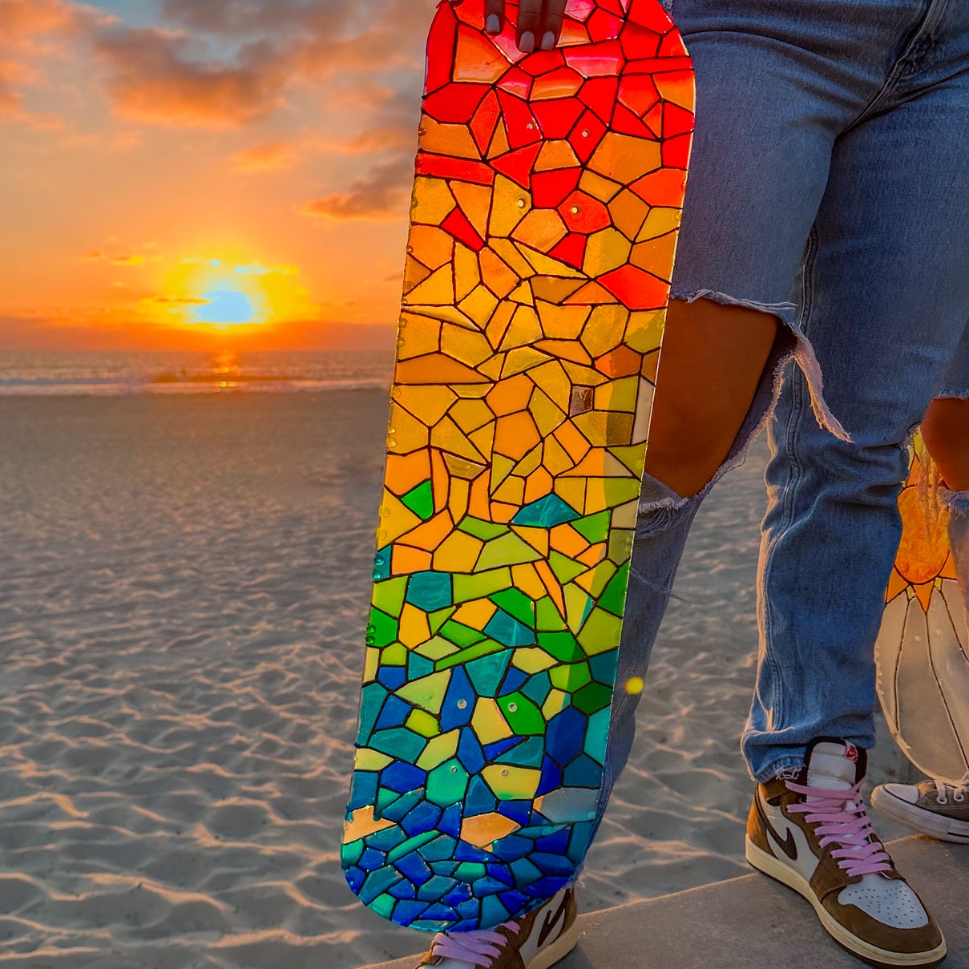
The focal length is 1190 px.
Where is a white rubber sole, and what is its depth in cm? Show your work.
Location: (833, 923)
Edge pixels: (746, 855), (926, 966)
Size in the image = sqrt((926 - 746)^2 + (966 - 855)^2) = 211 px
Actual size: about 18.2 cm
Depth = focal length * actual size / size in the image = 1190 * 18.2 / 211 = 102.6 cm
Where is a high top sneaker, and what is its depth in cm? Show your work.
Location: (839, 858)
Edge pixels: (783, 775), (911, 966)
Size in the image = sqrt((911 - 783)^2 + (966 - 775)^2) = 230 px
Actual size: about 20.4 cm
Depth = focal length * actual size / size in the image = 1190 * 20.4 / 230 = 105.5 cm
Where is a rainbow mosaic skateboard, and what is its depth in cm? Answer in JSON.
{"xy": [513, 452], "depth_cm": 94.4}
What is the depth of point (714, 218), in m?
0.92
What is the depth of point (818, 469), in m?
1.05
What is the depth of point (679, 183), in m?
0.92
